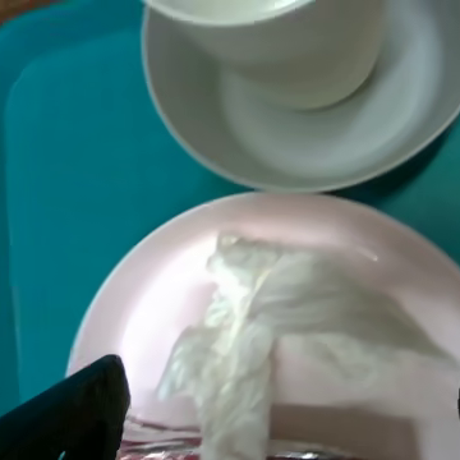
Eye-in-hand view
Along the tool's pointing axis, how far past the tip is the small white bowl located at (279, 148)?
Options: 10.9 centimeters | 20.2 centimeters
10.9 centimeters
Which direction and how far sideways to align the fingertips with the small white bowl located at (279, 148)?
Left: 0.6 centimeters
Determine the vertical component, in the gripper camera image, of the small white bowl located at (279, 148)'s offset from the gripper's pointing line.
Options: up: 2.7 centimeters | down: 2.7 centimeters
up: 2.7 centimeters
